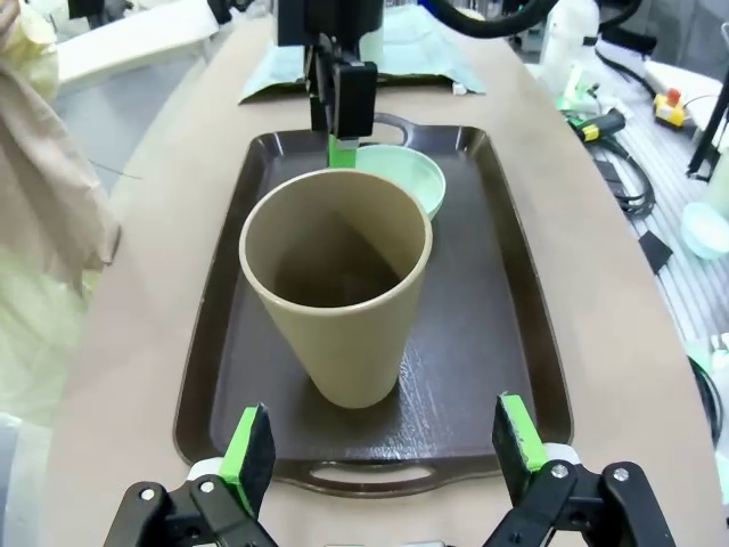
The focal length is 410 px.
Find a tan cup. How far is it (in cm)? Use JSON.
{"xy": [335, 247], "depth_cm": 25.1}
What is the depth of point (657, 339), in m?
0.318
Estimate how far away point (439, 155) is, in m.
0.474
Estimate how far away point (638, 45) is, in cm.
172.6
